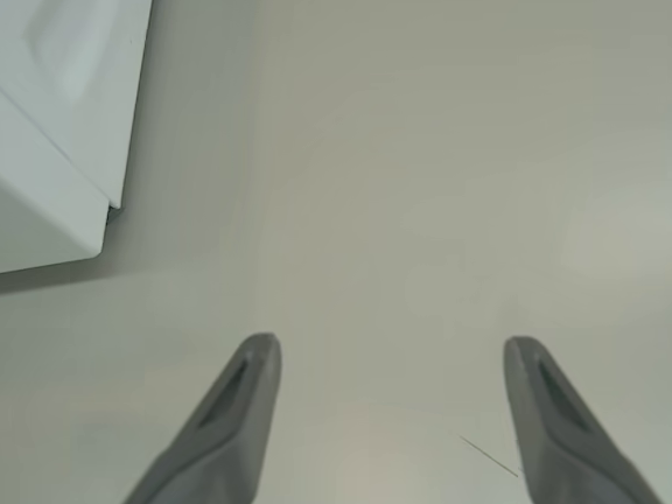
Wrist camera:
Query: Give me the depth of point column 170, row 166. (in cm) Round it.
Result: 48cm
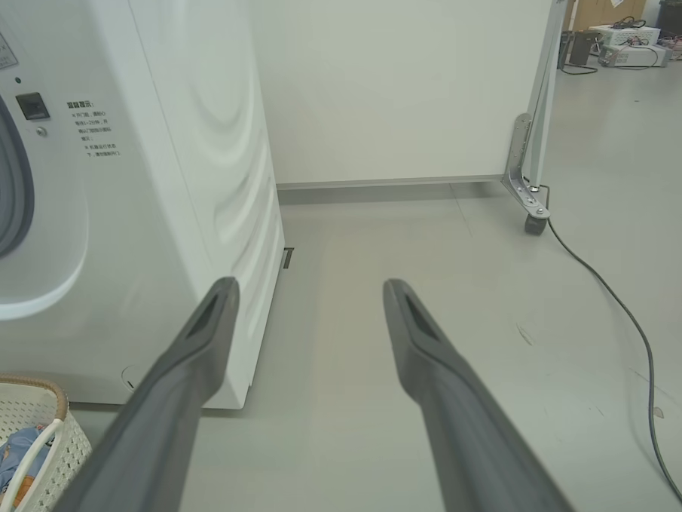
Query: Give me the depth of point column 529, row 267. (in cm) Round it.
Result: 84cm
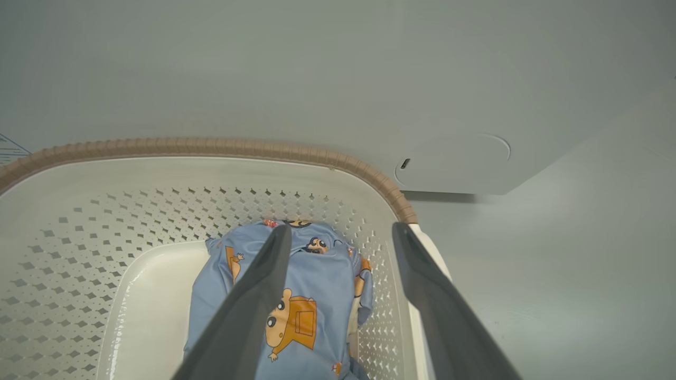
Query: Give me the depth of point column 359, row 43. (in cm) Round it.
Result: 14cm
